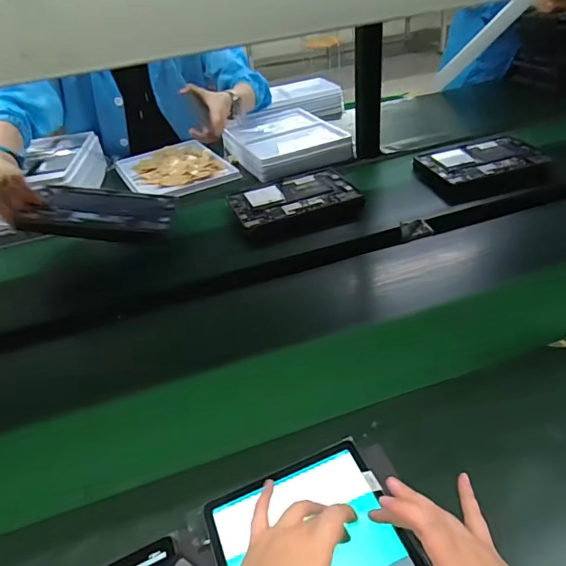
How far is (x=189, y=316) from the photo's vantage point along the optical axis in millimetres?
815

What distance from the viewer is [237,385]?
809mm

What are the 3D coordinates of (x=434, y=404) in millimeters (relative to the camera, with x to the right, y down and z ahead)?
(179, 143, 538)

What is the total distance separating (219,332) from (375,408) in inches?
14.39

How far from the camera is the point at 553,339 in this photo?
616 millimetres

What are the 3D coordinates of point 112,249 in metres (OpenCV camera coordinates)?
(-0.290, -0.056, 0.777)

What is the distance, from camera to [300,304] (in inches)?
34.44

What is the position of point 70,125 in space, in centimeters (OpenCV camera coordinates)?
(-54.5, -40.4, 117.5)

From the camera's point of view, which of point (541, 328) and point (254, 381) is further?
point (254, 381)

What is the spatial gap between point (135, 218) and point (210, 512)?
0.549 m

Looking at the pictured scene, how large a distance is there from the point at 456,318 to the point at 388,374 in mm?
148

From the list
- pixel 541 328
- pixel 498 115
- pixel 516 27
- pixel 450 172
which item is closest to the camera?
pixel 541 328

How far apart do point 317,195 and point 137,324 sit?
17.22 inches

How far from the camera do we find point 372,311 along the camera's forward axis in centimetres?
87.4

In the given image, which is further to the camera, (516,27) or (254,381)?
(516,27)

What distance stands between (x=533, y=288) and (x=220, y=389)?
1.697ft

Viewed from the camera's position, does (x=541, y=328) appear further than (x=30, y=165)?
No

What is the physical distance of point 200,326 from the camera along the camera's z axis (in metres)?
0.821

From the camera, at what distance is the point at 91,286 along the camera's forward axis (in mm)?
747

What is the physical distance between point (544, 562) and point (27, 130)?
3.829 feet

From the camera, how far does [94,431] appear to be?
68.7 centimetres

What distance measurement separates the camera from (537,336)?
624 millimetres

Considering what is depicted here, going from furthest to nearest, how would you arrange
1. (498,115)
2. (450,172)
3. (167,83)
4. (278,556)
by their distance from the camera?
(498,115) > (167,83) > (450,172) > (278,556)
